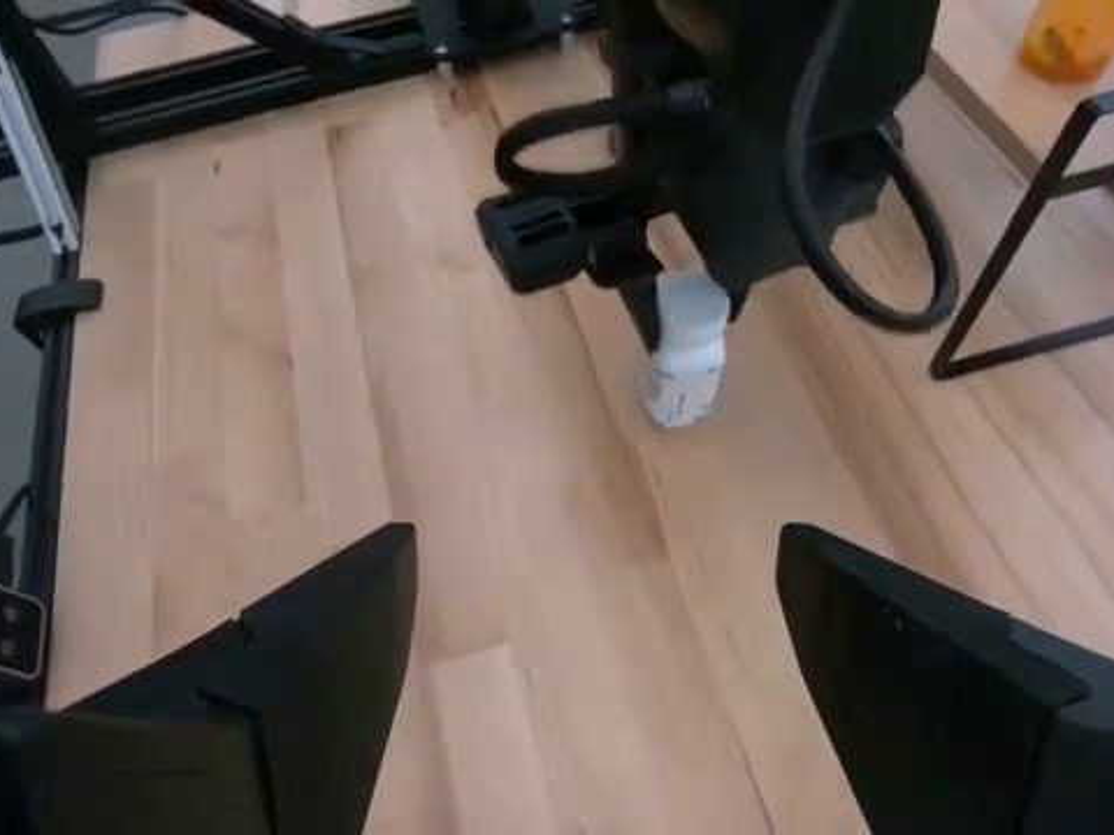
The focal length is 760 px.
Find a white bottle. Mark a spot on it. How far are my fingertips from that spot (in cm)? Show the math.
Where the fingertips would meet: pixel (609, 550), depth ≈ 10.9 cm
White bottle: pixel (685, 369), depth ≈ 39.2 cm
Ahead = object depth − fingertip depth = 39.2 − 10.9 = 28.3 cm
Right of the fingertips ≈ 6.7 cm
Down from the fingertips ≈ -4.6 cm
Total distance = √(ahead² + right² + down²) = √(28.3² + 6.7² + (-4.6)²) = 29.4 cm
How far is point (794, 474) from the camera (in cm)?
41.8
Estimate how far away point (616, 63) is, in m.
0.277
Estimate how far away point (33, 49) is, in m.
0.556
